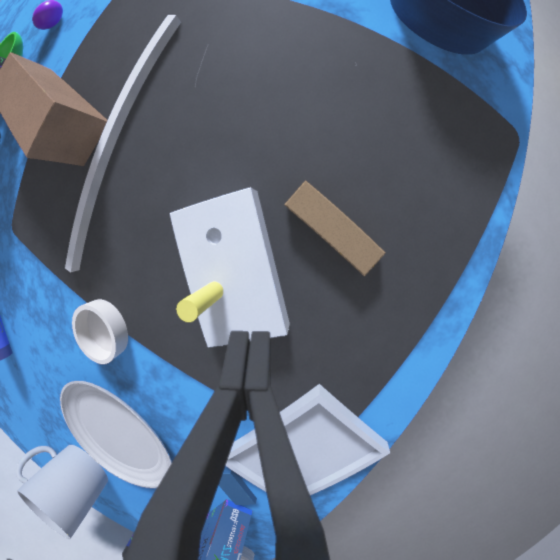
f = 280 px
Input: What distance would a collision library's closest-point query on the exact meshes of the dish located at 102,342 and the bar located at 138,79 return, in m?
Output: 0.032m
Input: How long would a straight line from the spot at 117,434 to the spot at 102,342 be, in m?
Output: 0.125m
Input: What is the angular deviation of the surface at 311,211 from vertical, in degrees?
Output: 90°
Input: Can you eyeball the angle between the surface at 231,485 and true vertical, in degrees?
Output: 89°
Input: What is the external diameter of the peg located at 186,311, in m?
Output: 0.012m
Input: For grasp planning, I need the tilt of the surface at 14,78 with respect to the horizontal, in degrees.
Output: 0°
